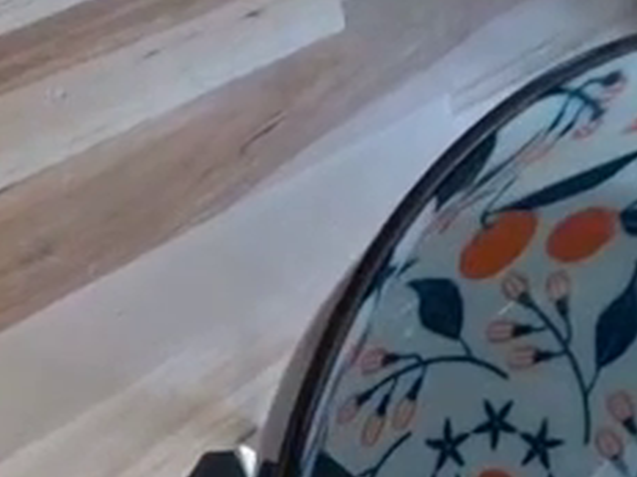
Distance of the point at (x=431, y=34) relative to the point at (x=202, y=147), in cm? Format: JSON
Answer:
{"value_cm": 12.0}
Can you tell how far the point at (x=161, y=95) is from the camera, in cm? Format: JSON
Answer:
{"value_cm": 31.4}
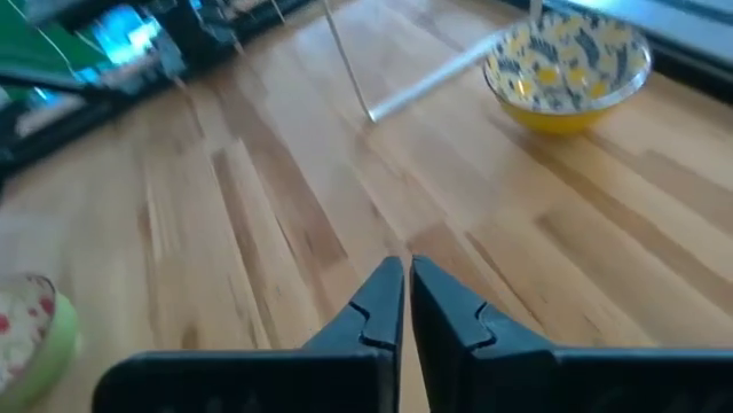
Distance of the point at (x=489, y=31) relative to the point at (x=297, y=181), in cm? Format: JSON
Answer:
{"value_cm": 28.3}
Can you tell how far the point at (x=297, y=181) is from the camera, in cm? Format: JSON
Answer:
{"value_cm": 38.4}
